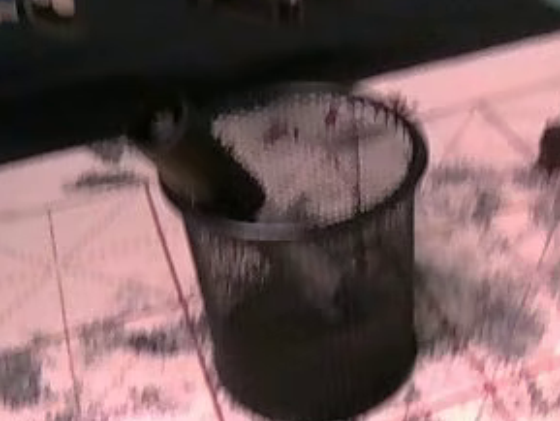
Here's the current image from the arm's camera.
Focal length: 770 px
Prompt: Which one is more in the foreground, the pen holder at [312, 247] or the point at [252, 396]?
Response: The pen holder at [312, 247]

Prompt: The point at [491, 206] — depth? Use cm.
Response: 43.7 centimetres

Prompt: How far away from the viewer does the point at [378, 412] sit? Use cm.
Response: 32.1 centimetres

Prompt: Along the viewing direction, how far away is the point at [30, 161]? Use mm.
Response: 525 millimetres

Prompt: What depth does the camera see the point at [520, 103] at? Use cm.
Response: 51.9 centimetres

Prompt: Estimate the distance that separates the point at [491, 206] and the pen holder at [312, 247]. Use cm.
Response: 21.2 centimetres

